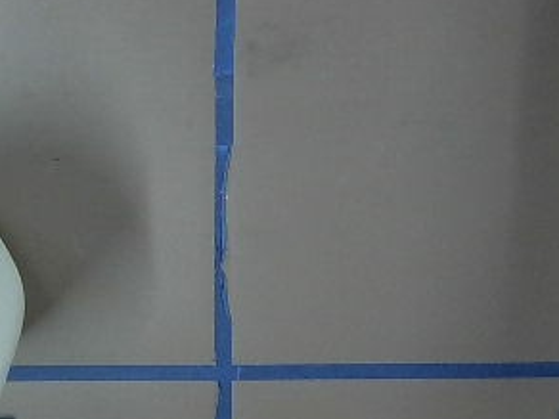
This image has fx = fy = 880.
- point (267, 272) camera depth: 50.8 cm
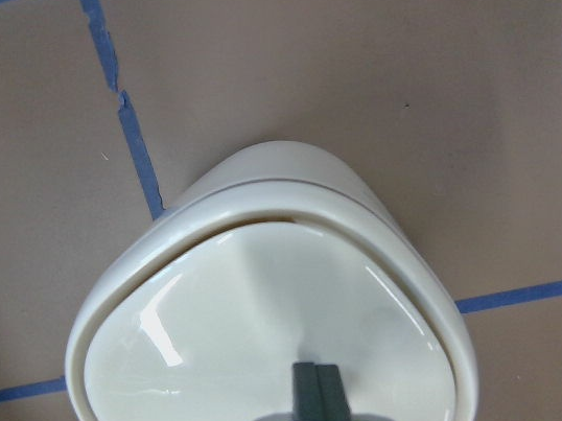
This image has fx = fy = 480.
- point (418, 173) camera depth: 27.3 cm
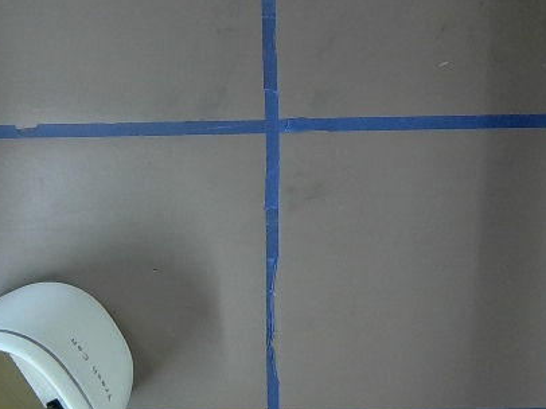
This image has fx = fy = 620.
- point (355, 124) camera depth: 46.1 cm
